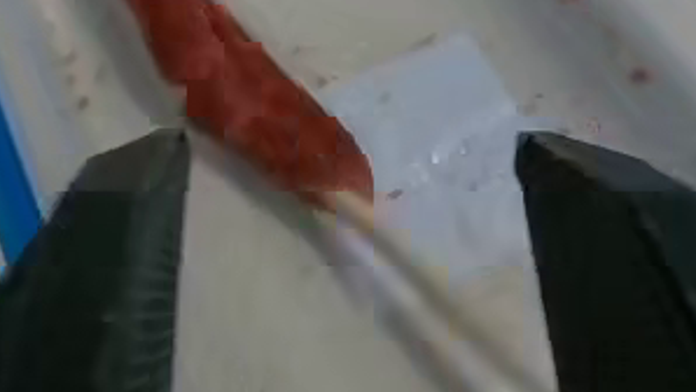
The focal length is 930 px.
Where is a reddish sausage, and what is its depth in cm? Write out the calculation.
Position in the image: (218, 54)
Opposite edges: (180, 92), (246, 32)
Size in the image = √((246 - 180)² + (92 - 32)²) = 89 px
Actual size ≈ 1.9 cm
Depth = focal length · actual size / size in the image = 930 · 1.9 / 89 = 19.9 cm
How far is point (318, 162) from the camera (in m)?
0.184
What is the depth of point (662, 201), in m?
0.075
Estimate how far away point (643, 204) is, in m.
0.074
